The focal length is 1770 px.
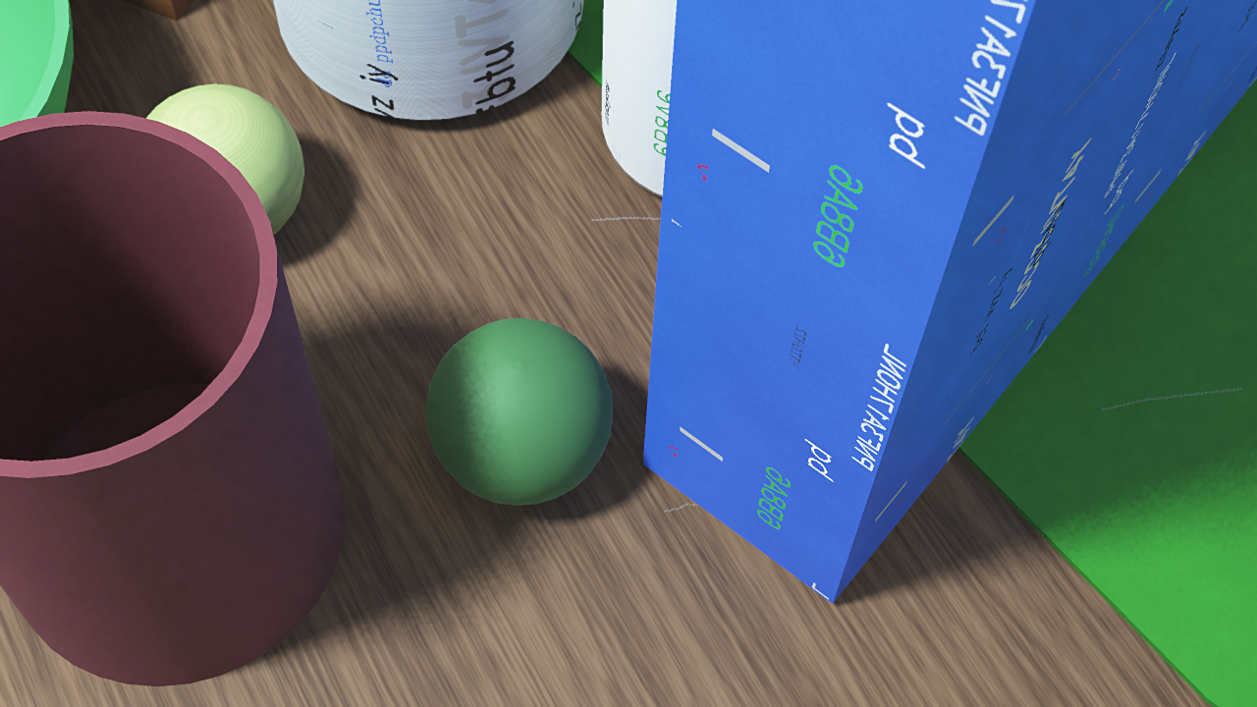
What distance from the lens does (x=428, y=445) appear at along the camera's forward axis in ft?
1.325

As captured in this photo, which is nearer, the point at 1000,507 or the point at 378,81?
the point at 1000,507

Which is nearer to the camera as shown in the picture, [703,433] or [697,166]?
[697,166]

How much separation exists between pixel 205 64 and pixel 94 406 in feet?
0.342

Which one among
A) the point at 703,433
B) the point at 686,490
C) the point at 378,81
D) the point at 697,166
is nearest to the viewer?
the point at 697,166

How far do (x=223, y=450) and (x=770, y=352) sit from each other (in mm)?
99

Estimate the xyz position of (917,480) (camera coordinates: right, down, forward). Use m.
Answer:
(0.062, 0.027, 0.380)

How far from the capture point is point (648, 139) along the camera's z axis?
41.6cm

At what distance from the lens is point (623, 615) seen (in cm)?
38.5

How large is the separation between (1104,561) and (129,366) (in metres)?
0.221

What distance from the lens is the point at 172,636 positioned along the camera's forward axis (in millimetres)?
352

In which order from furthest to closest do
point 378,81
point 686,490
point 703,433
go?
point 378,81 → point 686,490 → point 703,433

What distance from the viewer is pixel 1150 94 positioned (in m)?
0.330

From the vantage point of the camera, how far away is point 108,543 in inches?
12.21

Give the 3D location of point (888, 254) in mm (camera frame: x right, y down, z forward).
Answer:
(40, -15, 274)

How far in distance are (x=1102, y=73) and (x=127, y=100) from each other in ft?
0.875

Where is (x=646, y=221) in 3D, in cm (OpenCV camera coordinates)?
(0.4, -3.3, 43.6)

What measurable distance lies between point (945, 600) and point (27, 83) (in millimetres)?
252

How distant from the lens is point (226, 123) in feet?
1.309

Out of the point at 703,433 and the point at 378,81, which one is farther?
the point at 378,81

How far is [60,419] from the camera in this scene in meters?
0.394

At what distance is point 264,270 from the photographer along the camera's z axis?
1.005ft

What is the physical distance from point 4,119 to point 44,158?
0.398 feet
